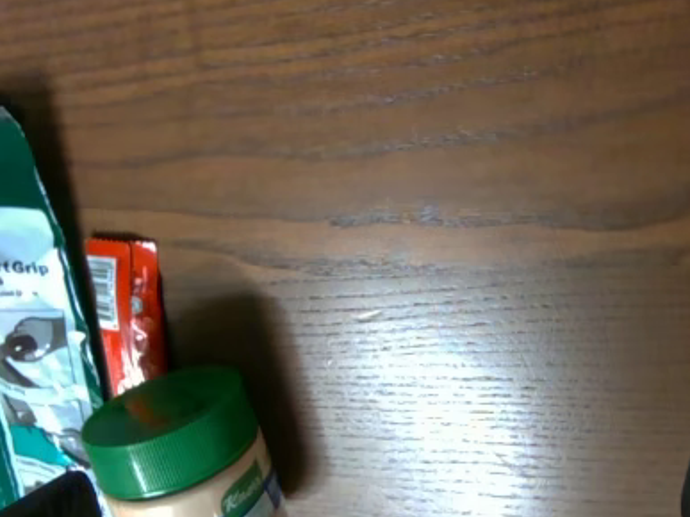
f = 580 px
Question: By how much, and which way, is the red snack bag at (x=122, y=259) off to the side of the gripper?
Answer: Left 11.2 centimeters

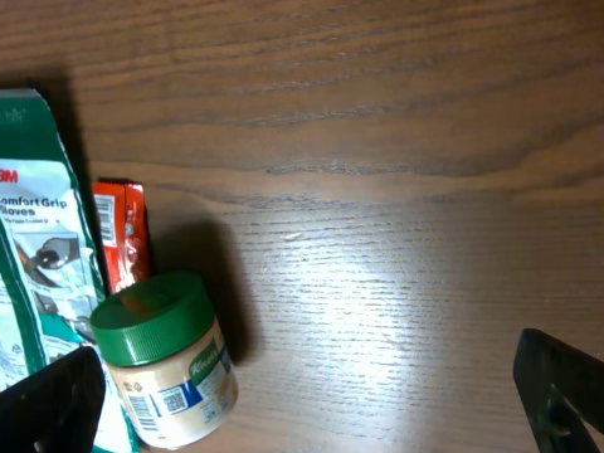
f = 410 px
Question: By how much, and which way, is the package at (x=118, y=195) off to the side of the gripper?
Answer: Left 11.2 centimeters

